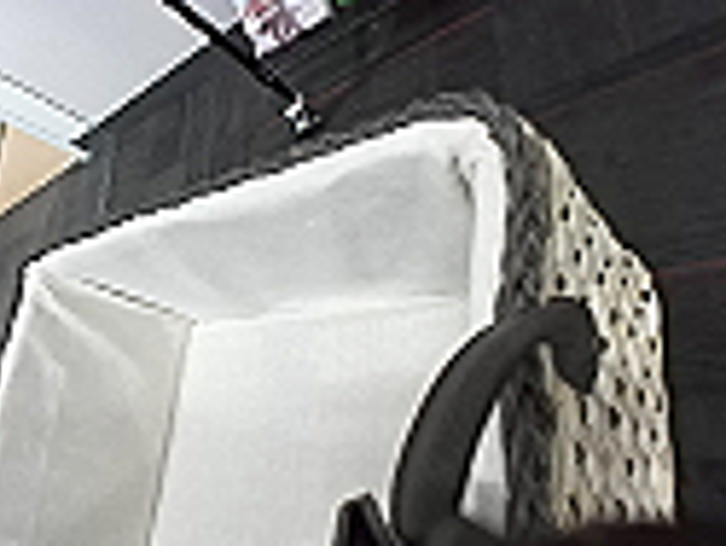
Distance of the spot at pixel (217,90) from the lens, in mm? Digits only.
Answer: 1592
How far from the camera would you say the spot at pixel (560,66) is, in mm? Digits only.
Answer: 949
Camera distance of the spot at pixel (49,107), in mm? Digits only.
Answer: 1724
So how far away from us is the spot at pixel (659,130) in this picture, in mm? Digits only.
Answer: 824
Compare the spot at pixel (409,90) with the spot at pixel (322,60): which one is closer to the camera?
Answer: spot at pixel (409,90)
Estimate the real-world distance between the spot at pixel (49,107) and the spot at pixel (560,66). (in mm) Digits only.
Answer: 1690
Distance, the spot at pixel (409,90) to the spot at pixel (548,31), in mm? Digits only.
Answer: 287
